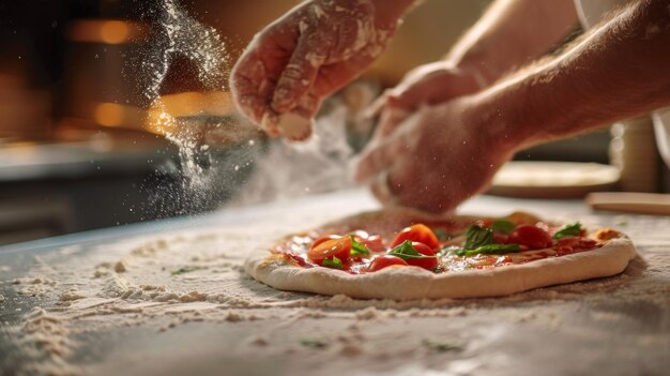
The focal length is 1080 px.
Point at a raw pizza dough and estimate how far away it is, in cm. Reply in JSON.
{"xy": [430, 280], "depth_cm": 70.5}
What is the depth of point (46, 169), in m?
1.21
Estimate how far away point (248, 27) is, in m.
0.80
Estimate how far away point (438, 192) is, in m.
0.92
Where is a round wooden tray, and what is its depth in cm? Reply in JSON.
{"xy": [552, 179], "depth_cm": 118.0}
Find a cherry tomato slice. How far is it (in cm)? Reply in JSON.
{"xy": [416, 236], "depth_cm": 82.5}
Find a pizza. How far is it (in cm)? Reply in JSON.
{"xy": [438, 257], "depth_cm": 80.6}
